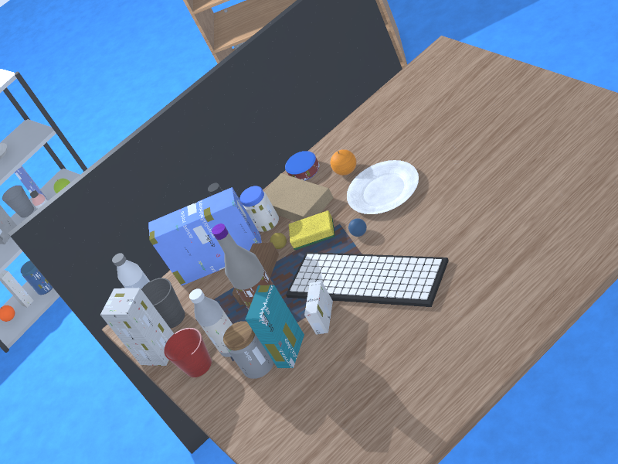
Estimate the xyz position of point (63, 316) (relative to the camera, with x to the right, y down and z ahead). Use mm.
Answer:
(-966, 333, 3917)

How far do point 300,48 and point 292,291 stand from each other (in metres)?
0.879

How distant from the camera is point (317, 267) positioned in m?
2.286

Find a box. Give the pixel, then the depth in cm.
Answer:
(297, 197), 245.9 cm

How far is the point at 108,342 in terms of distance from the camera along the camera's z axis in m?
2.824

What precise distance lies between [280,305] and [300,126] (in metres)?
0.982

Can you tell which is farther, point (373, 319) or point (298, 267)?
point (298, 267)

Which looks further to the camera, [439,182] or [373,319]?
[439,182]

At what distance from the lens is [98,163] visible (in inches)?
102.29

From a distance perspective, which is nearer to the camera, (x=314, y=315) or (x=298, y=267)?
(x=314, y=315)

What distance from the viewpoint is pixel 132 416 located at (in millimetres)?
3399

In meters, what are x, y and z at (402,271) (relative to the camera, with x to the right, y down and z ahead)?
(0.205, 0.085, 2.175)

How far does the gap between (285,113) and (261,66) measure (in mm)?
176

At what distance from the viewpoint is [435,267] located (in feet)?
7.039

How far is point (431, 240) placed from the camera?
7.324 feet

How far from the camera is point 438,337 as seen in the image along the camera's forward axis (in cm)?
203.3

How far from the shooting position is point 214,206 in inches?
91.90

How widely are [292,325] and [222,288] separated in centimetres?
31.7
